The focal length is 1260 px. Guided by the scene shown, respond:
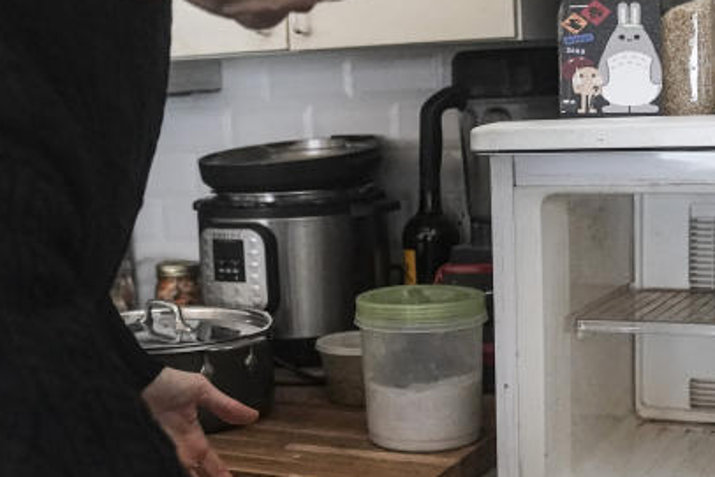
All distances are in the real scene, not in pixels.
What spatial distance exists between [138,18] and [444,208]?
1.32 metres

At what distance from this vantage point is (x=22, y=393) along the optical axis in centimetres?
61

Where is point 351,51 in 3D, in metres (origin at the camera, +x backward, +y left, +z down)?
(-2.28, 0.01, -0.33)

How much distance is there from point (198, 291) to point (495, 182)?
974 mm

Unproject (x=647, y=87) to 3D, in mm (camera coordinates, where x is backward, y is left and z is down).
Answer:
(-1544, -355, -185)

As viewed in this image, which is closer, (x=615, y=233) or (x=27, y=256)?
(x=27, y=256)

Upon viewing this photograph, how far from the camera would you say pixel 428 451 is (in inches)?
65.6

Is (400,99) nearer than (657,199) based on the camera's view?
No

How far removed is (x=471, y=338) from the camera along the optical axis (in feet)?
5.58

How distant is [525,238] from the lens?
4.93 feet

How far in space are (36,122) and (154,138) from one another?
12.3 inches

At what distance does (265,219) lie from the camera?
2048 millimetres

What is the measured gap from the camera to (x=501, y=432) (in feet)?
5.14

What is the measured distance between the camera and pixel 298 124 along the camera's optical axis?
237 centimetres

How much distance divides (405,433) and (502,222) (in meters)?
0.34

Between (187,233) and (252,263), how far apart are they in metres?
0.49

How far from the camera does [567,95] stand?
5.19 ft

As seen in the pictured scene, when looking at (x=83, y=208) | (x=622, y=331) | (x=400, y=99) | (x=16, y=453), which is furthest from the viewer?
(x=400, y=99)

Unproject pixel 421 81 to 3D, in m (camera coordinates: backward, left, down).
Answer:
(-2.23, -0.11, -0.27)

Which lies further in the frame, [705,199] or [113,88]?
[705,199]

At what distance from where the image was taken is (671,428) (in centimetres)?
180

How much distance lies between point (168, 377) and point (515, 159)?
50cm

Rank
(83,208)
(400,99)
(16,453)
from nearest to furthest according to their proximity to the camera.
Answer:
(16,453), (83,208), (400,99)
